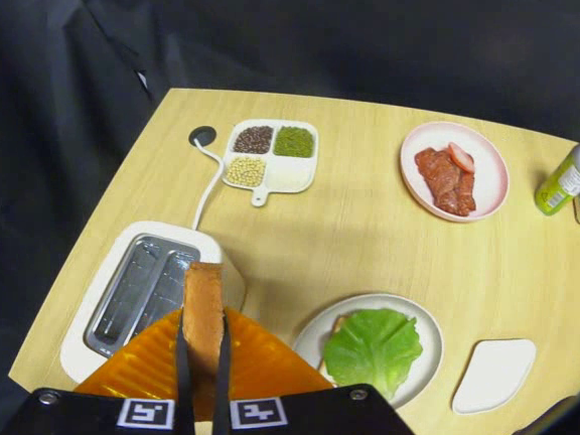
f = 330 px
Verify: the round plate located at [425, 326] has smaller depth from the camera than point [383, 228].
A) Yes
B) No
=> A
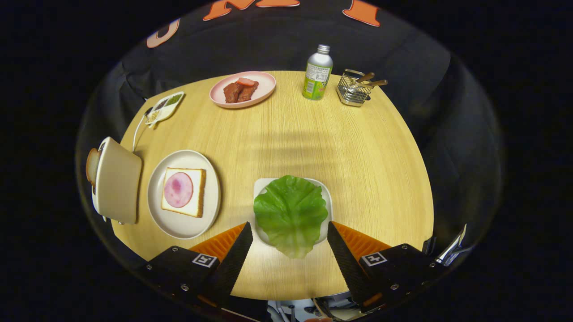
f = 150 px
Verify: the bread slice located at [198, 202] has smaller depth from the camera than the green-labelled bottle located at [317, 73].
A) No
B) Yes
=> B
